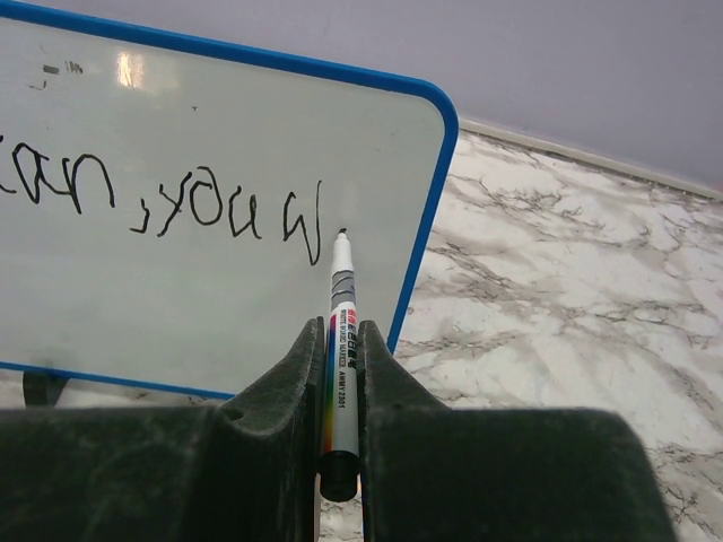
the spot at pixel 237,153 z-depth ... 19.5 cm
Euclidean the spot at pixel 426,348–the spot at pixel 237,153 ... 22.3 cm
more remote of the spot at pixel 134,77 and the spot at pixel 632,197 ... The spot at pixel 632,197
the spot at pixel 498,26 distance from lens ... 49.7 cm
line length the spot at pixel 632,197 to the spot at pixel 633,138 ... 8.8 cm
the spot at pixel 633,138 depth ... 56.0 cm
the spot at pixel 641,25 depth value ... 46.6 cm
